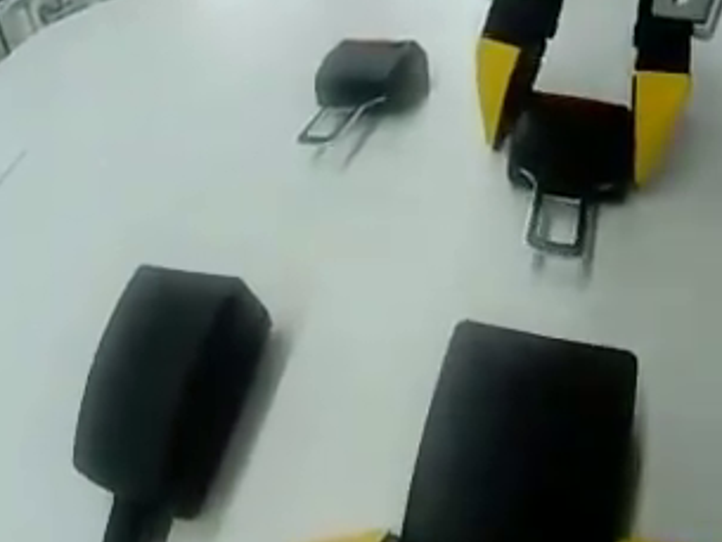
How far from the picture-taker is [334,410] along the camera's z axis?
0.151m

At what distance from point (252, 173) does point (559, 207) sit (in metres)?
0.143

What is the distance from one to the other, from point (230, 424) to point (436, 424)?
7.4 cm

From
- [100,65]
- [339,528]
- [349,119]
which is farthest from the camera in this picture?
[100,65]

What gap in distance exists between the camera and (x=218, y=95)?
30.8 cm

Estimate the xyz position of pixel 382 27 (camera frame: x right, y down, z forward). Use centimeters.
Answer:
(0.7, -17.4, 33.3)

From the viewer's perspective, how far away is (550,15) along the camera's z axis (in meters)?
0.191

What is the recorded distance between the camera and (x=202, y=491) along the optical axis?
0.141 meters

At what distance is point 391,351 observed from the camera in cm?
16.0

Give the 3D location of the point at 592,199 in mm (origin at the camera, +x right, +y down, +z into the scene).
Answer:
(90, -29, 182)

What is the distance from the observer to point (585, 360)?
0.112 m

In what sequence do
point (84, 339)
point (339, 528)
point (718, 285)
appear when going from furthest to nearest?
point (84, 339) → point (718, 285) → point (339, 528)

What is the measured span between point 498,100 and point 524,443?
0.154 meters

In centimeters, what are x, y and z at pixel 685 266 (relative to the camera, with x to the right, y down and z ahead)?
(11.7, -0.3, 15.6)

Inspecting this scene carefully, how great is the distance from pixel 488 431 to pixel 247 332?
0.086m

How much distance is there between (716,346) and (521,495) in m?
0.092

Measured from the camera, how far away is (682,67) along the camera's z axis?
15.3 centimetres

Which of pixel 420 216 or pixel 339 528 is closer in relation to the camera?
pixel 339 528

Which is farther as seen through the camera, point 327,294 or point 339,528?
point 327,294

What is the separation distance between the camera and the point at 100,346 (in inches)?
6.03

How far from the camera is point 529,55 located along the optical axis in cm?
19.6

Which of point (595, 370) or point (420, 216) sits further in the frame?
point (420, 216)

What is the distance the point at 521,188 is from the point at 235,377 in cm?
13.2
